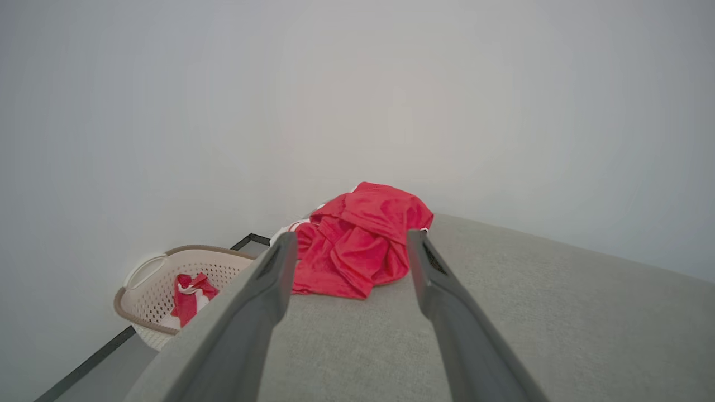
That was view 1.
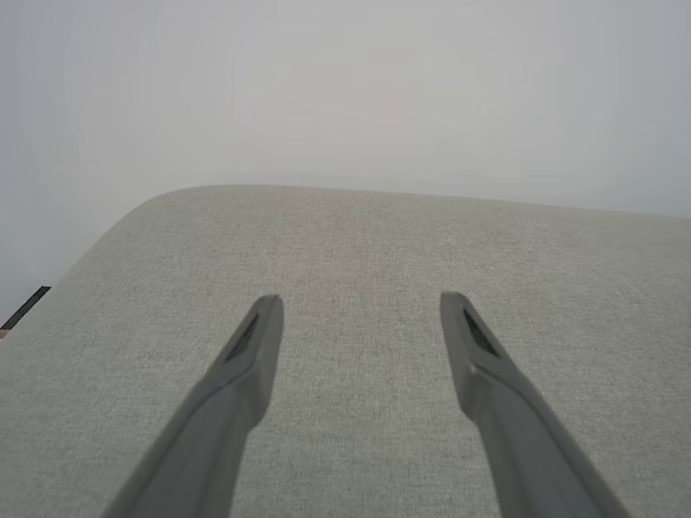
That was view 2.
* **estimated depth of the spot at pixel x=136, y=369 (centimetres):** 25
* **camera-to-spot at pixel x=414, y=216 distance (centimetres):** 38
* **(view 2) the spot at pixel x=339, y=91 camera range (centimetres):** 52
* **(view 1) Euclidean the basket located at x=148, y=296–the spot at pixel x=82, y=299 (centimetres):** 13
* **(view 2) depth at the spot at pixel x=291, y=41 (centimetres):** 48
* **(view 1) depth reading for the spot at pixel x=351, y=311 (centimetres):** 30
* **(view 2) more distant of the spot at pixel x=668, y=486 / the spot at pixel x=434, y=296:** spot at pixel x=434, y=296
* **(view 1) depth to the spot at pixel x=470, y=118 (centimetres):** 57
